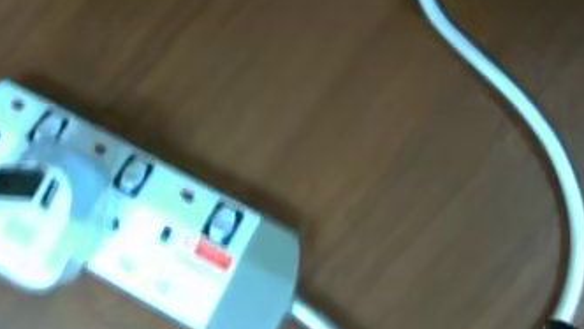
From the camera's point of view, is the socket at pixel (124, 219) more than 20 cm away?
Yes.
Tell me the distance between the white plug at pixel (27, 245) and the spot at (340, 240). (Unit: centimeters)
Somewhere around 16.0 cm.
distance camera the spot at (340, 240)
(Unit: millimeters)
Close to 316 mm.
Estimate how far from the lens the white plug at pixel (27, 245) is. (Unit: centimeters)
26.3 cm, roughly.
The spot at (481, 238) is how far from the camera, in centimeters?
It's roughly 31.4 cm from the lens.
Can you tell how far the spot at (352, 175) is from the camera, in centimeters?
I'd estimate 31.9 cm.
